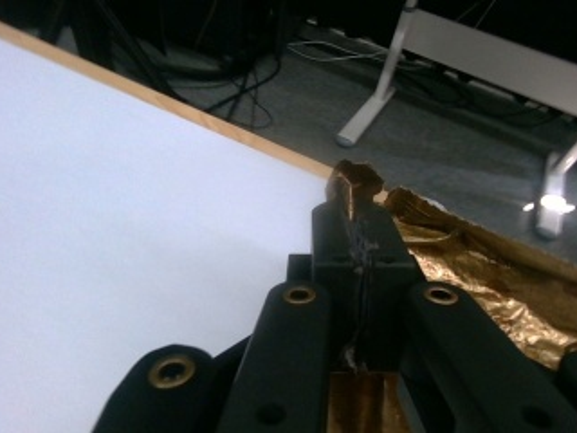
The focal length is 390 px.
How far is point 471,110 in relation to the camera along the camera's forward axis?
5.783ft

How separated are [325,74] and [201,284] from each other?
168.0 centimetres

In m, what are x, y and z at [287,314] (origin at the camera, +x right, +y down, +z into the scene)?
(0.000, 0.017, 0.068)

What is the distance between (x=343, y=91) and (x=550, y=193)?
919 mm

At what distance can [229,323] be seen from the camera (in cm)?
25.3

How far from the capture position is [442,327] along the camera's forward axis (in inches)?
2.50

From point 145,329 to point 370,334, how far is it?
199 mm

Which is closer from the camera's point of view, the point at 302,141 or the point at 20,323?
the point at 20,323

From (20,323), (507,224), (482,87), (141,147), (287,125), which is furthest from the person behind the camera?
(482,87)

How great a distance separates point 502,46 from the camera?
131.0cm

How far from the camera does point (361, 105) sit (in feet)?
5.439

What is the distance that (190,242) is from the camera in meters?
0.291

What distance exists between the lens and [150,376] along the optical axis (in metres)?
0.057

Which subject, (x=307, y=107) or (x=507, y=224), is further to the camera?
(x=307, y=107)

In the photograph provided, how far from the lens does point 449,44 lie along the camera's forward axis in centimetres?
139.1

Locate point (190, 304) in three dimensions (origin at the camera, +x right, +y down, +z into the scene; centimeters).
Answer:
(-6.4, 5.7, 25.9)

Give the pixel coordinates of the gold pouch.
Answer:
(503,278)

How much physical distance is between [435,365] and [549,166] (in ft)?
5.780
